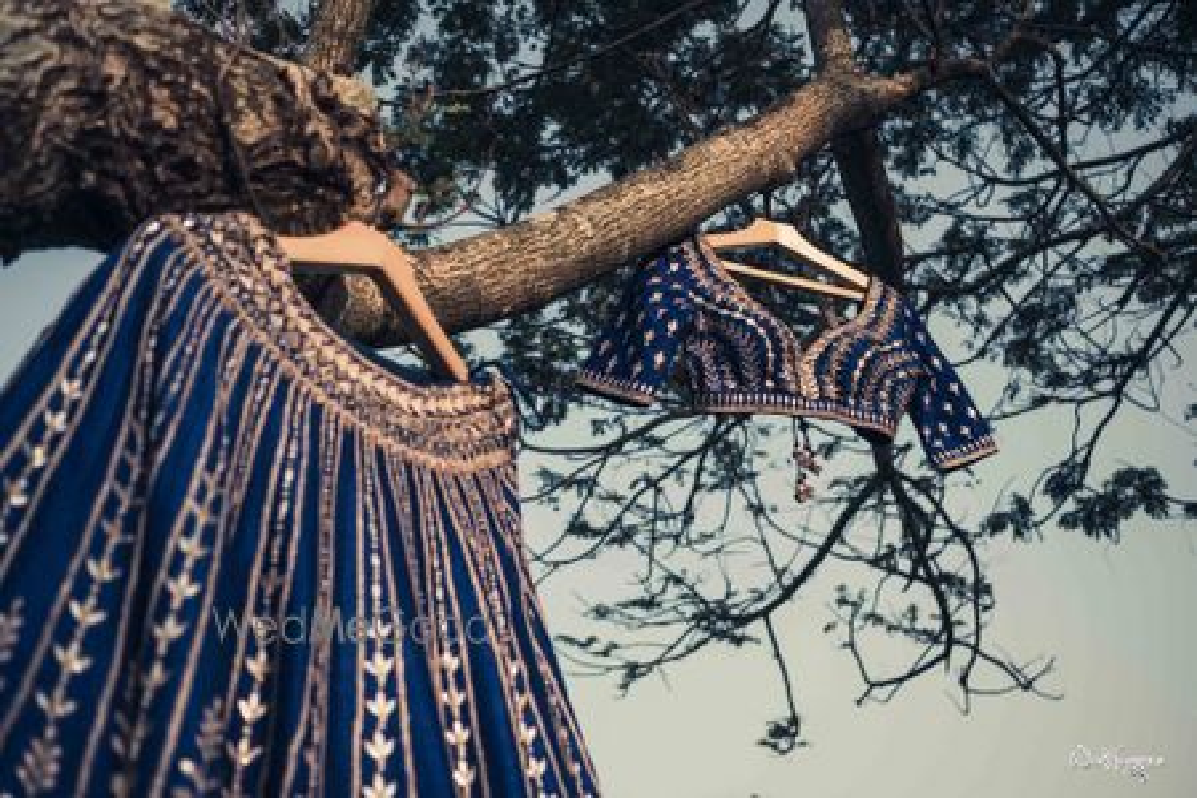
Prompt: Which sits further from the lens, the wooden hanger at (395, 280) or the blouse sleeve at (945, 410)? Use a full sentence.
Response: In terms of distance to the camera, between the blouse sleeve at (945, 410) and the wooden hanger at (395, 280) the larger belongs to the blouse sleeve.

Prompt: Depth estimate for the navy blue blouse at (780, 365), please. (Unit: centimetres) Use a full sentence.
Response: Along the camera's viewing axis, the navy blue blouse at (780, 365) is 267.2 centimetres out.

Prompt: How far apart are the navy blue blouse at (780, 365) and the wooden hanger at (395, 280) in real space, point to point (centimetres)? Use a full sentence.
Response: The actual distance between the navy blue blouse at (780, 365) and the wooden hanger at (395, 280) is close to 69.7 centimetres.

